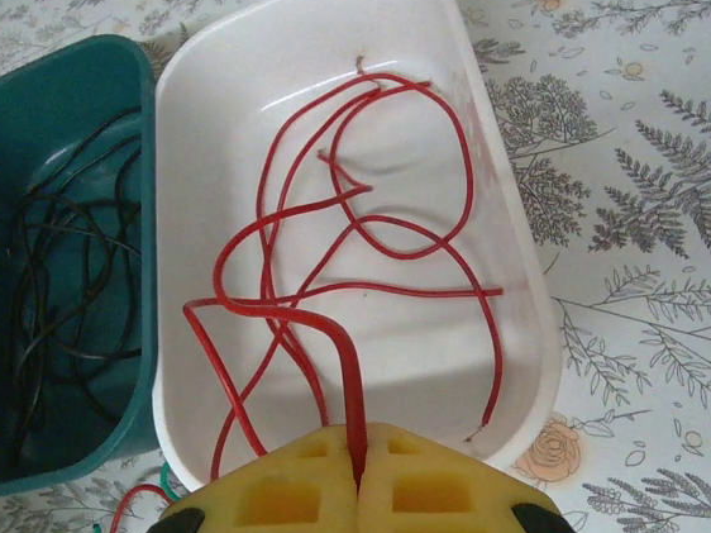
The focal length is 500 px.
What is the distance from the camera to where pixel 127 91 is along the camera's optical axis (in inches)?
12.48

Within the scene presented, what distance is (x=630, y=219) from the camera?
231 mm

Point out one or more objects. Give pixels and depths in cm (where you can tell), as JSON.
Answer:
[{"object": "trayed red cable", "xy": [349, 372]}, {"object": "white tray", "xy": [547, 342], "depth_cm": 16.5}]

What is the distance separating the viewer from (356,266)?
0.26 m

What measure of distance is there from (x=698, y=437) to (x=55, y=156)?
414mm

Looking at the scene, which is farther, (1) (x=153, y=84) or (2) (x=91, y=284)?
(2) (x=91, y=284)

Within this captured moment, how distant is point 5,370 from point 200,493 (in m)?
0.31

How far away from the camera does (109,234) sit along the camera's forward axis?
320 mm

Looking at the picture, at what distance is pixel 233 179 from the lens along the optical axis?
301mm

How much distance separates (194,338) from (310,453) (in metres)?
0.17

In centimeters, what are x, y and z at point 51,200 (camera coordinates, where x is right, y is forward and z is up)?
(-21.3, 34.0, 4.6)

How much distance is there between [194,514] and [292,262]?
8.56 inches

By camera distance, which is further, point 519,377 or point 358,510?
point 519,377

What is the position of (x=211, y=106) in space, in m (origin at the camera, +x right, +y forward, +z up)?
(-0.085, 0.289, 0.094)

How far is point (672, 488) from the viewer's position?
0.20m

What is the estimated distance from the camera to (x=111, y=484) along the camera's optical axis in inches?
10.80

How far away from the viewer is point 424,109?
0.913ft
